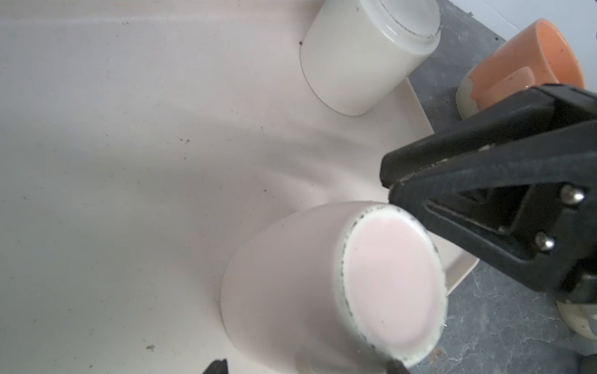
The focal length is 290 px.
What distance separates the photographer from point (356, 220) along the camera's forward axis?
10.3cm

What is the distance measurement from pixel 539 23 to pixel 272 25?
0.884 feet

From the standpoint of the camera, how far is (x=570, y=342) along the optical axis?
0.321 m

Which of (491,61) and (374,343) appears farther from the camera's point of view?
(491,61)

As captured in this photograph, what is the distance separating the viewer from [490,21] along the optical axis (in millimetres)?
506

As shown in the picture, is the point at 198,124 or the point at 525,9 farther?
the point at 525,9

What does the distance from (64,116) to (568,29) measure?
2.411ft

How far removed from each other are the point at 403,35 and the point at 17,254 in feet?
0.789

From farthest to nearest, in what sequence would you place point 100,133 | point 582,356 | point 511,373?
point 582,356 > point 511,373 > point 100,133

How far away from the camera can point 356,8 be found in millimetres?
196

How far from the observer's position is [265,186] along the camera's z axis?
20.6 cm

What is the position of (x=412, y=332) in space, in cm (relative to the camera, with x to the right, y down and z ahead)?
(4.1, 4.8, 9.9)

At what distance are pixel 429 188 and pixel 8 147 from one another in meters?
0.201

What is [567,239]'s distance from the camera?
0.357 ft

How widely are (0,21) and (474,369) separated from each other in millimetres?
398

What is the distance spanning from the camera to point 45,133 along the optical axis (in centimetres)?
15.9

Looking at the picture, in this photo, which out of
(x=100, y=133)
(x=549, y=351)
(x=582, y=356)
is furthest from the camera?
(x=582, y=356)

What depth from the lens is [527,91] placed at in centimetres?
13.6

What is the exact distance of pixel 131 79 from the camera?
18.8 centimetres

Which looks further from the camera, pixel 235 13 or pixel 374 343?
pixel 235 13

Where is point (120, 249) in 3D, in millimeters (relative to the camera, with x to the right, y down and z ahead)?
(-95, 32, 156)

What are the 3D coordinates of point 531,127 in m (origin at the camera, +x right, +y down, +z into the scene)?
(0.104, -0.025, 0.129)

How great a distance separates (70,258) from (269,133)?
138 millimetres
